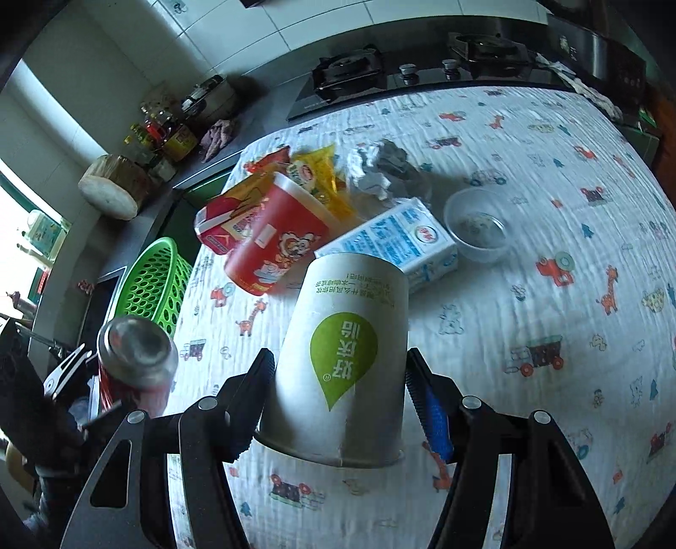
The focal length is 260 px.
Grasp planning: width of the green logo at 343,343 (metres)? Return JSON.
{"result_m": 0.027}

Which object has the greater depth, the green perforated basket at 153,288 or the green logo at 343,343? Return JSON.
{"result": "green perforated basket"}

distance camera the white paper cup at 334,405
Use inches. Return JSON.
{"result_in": 3.1}

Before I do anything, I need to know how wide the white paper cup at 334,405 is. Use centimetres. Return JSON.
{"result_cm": 5.0}

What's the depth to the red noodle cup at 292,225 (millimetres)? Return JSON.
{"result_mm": 235}

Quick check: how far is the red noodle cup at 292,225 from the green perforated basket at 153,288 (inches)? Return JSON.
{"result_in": 20.6}

